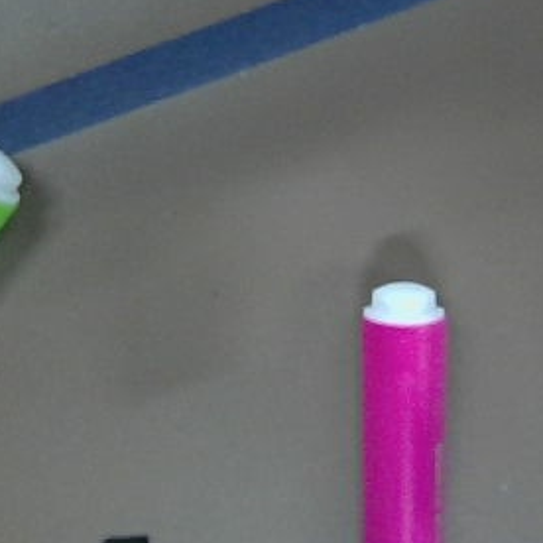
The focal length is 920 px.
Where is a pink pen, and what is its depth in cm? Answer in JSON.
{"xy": [402, 329], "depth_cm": 16.6}
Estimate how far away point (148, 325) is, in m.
0.178
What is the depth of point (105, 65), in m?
0.174
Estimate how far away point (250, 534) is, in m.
0.181
